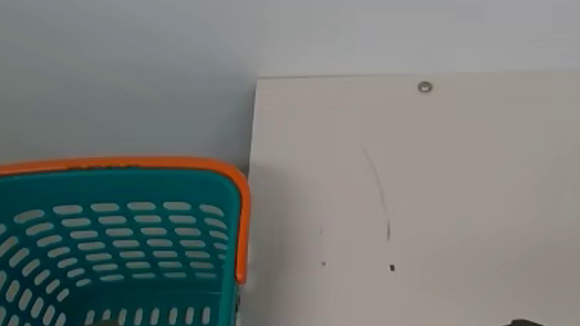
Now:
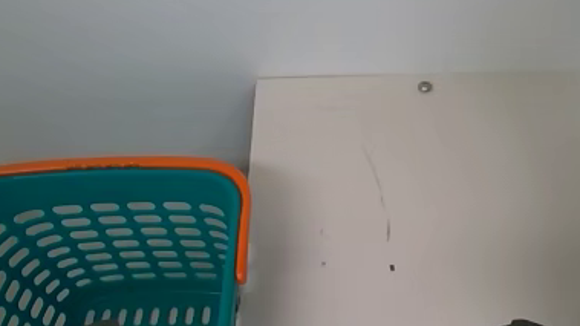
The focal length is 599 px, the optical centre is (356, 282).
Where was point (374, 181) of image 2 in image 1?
[374, 181]
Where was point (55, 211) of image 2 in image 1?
[56, 211]
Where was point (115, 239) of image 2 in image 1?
[115, 239]
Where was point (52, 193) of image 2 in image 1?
[52, 193]
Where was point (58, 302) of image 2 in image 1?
[59, 302]
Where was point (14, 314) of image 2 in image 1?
[14, 314]
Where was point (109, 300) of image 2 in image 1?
[109, 300]
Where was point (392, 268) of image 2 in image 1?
[392, 269]
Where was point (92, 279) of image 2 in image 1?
[92, 279]
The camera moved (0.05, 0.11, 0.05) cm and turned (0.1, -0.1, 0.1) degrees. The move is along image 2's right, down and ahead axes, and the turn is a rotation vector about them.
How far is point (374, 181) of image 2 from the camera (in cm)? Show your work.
In image 1: (374, 181)
Lens distortion: small
Corrected for the turn = (374, 181) rotated by (-0.1, 0.1, -0.1) degrees = (375, 182)
Disparity in x = 375 - 374 = 1 px, too small to triangulate
Depth by eye: about 53.6 cm
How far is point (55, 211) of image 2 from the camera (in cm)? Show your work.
In image 1: (56, 211)
Lens distortion: small
Corrected for the turn = (56, 211) rotated by (-0.1, 0.1, -0.1) degrees = (57, 213)
Disparity in x = 57 - 55 = 2 px, too small to triangulate
Depth by eye: about 53.3 cm
